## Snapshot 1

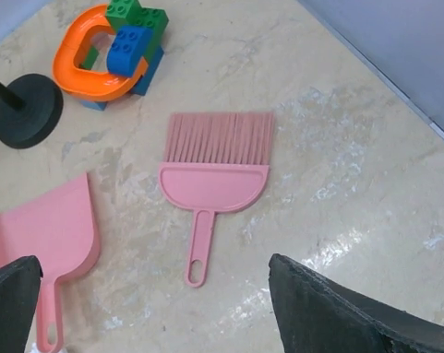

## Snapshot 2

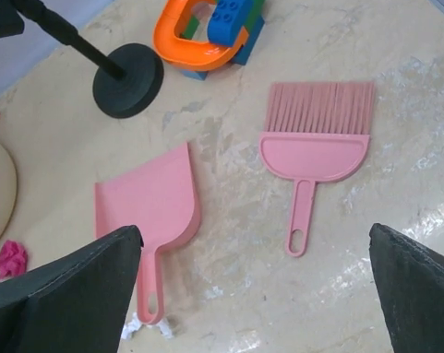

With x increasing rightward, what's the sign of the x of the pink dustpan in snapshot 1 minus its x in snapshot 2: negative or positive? Negative
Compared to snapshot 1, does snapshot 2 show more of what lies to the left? Yes
